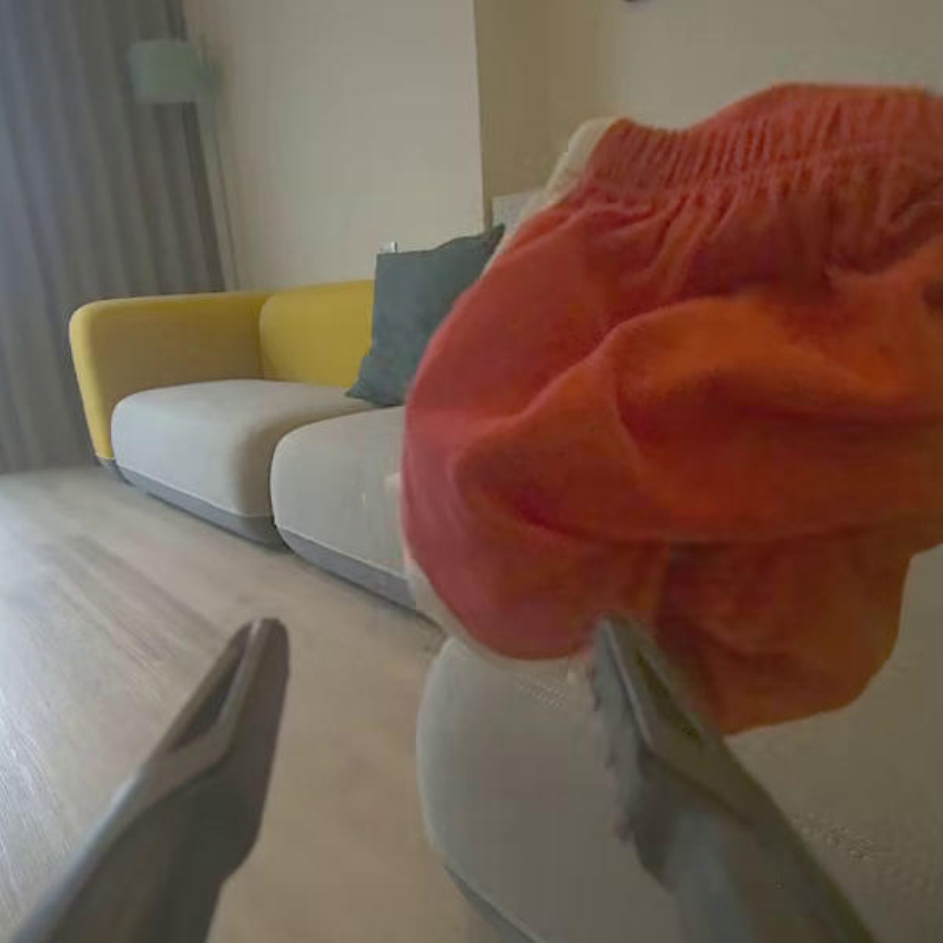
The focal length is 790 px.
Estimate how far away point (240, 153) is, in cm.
332.3
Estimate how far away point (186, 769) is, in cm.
8.1
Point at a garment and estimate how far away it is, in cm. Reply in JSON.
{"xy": [724, 351], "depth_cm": 12.2}
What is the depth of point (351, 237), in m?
2.90
